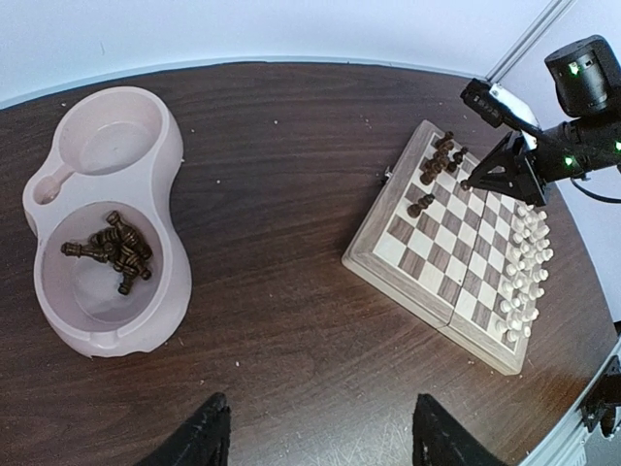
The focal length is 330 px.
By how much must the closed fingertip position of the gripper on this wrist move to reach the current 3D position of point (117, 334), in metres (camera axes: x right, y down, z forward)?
(-0.165, 0.022, 0.131)

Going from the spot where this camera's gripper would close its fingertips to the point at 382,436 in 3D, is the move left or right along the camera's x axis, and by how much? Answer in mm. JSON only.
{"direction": "right", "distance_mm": 67}

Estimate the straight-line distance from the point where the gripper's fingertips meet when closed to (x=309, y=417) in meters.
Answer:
0.23

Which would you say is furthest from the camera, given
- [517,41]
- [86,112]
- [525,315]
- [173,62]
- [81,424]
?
[517,41]

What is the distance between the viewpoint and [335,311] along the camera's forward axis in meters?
0.34

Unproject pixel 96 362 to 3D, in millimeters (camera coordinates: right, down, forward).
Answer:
(-213, 115, 248)

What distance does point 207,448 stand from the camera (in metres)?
0.07

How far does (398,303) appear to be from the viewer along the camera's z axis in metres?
0.37

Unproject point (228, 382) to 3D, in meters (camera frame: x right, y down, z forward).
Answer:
(-0.086, 0.133, 0.282)

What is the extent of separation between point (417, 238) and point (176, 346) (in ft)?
0.96

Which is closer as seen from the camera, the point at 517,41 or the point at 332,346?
the point at 332,346

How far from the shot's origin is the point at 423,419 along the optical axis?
82 millimetres

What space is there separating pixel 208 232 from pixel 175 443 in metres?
0.29

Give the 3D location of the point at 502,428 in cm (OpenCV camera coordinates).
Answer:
(24.5, 24.9, 34.2)

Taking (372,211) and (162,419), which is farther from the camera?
(372,211)

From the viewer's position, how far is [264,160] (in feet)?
1.28

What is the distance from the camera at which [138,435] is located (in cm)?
23.5

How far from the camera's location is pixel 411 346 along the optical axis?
0.35 metres

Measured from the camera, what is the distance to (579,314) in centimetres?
47.5

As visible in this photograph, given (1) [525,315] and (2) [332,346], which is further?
(1) [525,315]

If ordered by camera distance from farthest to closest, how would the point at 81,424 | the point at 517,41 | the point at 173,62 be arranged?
1. the point at 517,41
2. the point at 173,62
3. the point at 81,424

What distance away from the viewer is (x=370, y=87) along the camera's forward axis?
51.1 centimetres

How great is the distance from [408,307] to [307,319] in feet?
0.39

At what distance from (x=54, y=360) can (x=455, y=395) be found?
0.44 meters

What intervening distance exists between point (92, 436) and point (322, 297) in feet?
0.92

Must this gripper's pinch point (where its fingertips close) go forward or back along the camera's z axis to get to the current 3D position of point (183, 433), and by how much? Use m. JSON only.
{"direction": "back", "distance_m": 0.026}

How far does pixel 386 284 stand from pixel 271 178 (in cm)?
18.2
